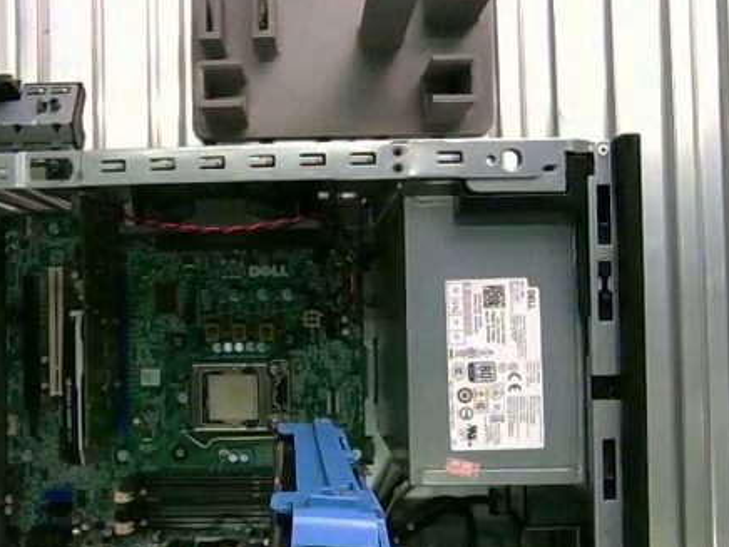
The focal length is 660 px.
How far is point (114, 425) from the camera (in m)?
0.42
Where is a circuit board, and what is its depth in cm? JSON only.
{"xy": [161, 353], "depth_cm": 44.6}
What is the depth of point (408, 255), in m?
0.30
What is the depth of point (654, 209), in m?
0.45
